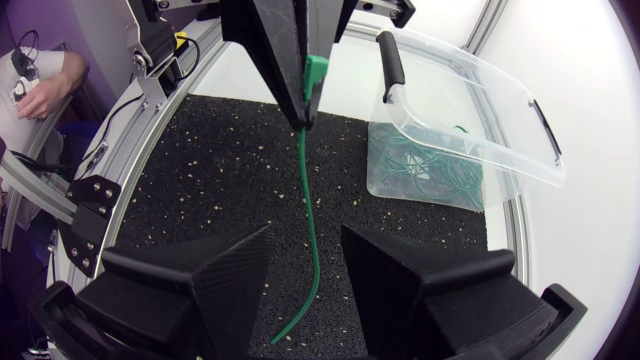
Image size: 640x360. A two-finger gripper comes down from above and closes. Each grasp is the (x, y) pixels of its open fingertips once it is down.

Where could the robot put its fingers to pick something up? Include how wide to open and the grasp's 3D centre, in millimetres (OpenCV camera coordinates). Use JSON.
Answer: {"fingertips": [[294, 271], [337, 277]], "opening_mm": 53, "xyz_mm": [7, 128, 254]}

